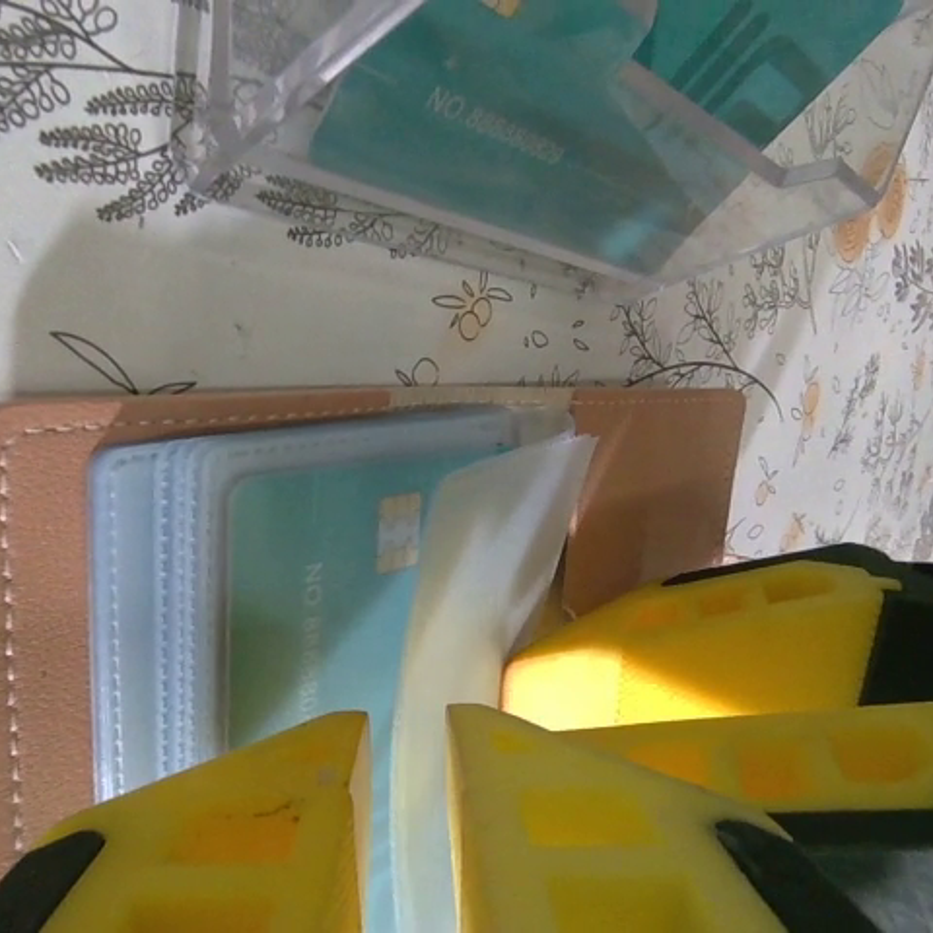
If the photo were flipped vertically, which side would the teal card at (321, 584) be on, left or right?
Left.
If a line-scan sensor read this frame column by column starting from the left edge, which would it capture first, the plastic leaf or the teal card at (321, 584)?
The teal card.
